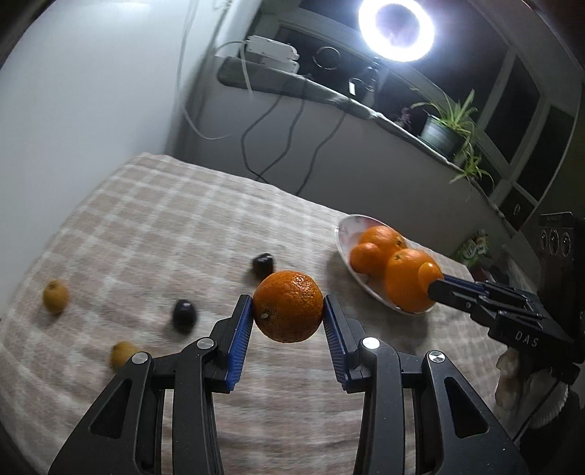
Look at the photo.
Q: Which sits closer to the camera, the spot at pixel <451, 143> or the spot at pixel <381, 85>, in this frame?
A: The spot at pixel <451, 143>.
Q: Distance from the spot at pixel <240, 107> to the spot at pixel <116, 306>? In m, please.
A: 0.535 metres.
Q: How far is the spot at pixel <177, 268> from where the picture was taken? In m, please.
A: 0.194 metres.
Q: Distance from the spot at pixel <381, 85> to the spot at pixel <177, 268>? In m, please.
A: 1.420 metres.
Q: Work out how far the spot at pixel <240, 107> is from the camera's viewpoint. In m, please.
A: 0.494 metres.
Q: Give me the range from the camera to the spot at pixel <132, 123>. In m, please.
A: 0.269 metres.
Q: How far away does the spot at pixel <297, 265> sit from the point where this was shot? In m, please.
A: 0.261 metres.
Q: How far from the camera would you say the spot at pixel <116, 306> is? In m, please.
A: 0.140 metres.
